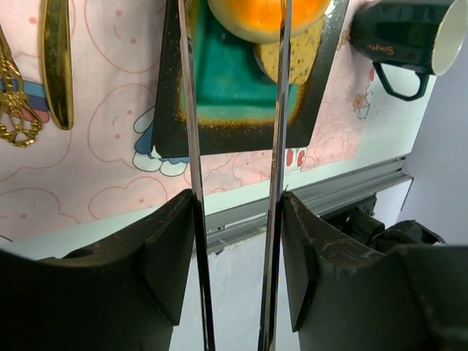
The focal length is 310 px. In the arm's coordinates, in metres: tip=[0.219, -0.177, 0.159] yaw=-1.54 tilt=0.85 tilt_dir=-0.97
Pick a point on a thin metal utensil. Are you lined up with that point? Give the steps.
Thin metal utensil: pixel (273, 213)
Going straight down, the gripper lands at: (115, 123)
Error right in the image ≈ 0.009 m
Error up in the image ≈ -0.005 m
Image right, in the arm's axes = (cos(yaw), sin(yaw)) = (cos(-1.54), sin(-1.54)) = (0.031, -1.000)
Image up, in the arm's axes = (-sin(yaw), cos(yaw)) = (1.000, 0.031)
Move = error right * image right + error up * image up = 0.009 * (0.031, -1.000) + (-0.005) * (1.000, 0.031) = (-0.005, -0.009) m
New position = tip + move = (0.219, -0.177) + (-0.005, -0.009) = (0.214, -0.186) m
Distance to move = sqrt((-0.005)^2 + (-0.009)^2) = 0.010 m
Lined up (within 0.02 m)? 0.010 < 0.02, so yes
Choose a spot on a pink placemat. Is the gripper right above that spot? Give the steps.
Pink placemat: pixel (88, 173)
Going straight down, the gripper lands at: (115, 123)
Error right in the image ≈ -0.028 m
Error up in the image ≈ -0.034 m
Image right, in the arm's axes = (cos(yaw), sin(yaw)) = (cos(-1.54), sin(-1.54)) = (0.031, -1.000)
Image up, in the arm's axes = (-sin(yaw), cos(yaw)) = (1.000, 0.031)
Move = error right * image right + error up * image up = -0.028 * (0.031, -1.000) + (-0.034) * (1.000, 0.031) = (-0.035, 0.027) m
New position = tip + move = (0.219, -0.177) + (-0.035, 0.027) = (0.184, -0.150) m
Distance to move = sqrt((-0.035)^2 + 0.027^2) = 0.044 m
Lined up (within 0.02 m)? 0.044 >= 0.02, so no
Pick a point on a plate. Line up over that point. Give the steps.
Plate: pixel (236, 96)
Going straight down, the gripper lands at: (115, 123)
Error right in the image ≈ 0.114 m
Error up in the image ≈ 0.003 m
Image right, in the arm's axes = (cos(yaw), sin(yaw)) = (cos(-1.54), sin(-1.54)) = (0.031, -1.000)
Image up, in the arm's axes = (-sin(yaw), cos(yaw)) = (1.000, 0.031)
Move = error right * image right + error up * image up = 0.114 * (0.031, -1.000) + 0.003 * (1.000, 0.031) = (0.007, -0.114) m
New position = tip + move = (0.219, -0.177) + (0.007, -0.114) = (0.226, -0.291) m
Distance to move = sqrt(0.007^2 + (-0.114)^2) = 0.114 m
Lined up before moving (within 0.02 m)? 0.114 >= 0.02, so no
